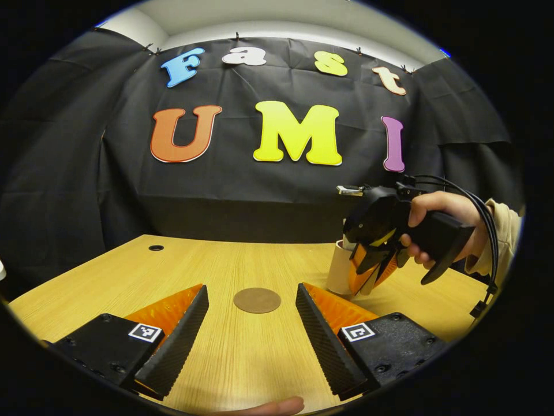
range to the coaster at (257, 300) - 29.9 cm
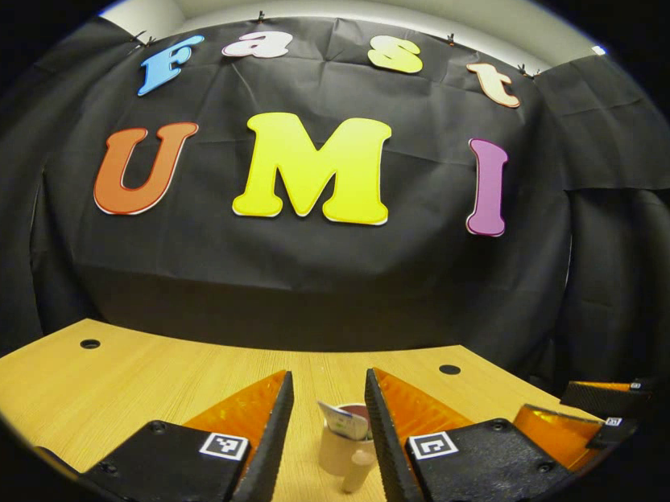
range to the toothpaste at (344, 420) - 17.0 cm
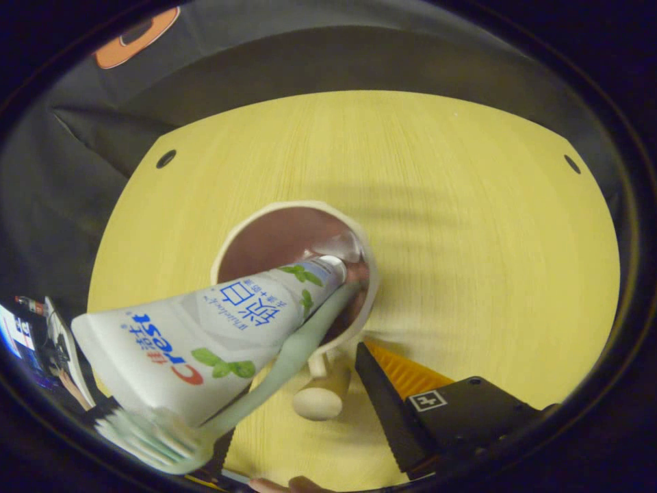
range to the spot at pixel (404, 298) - 19.1 cm
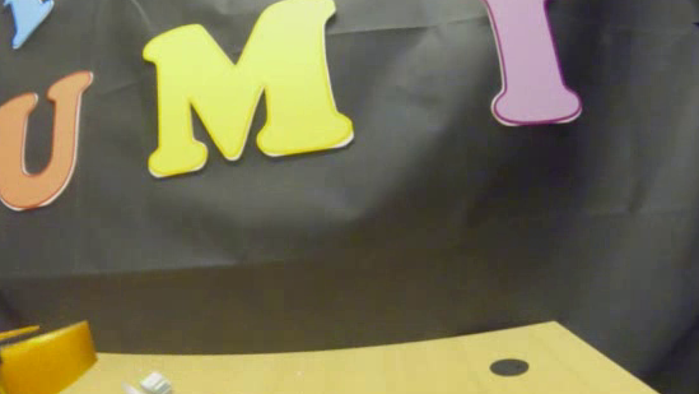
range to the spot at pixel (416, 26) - 62.9 cm
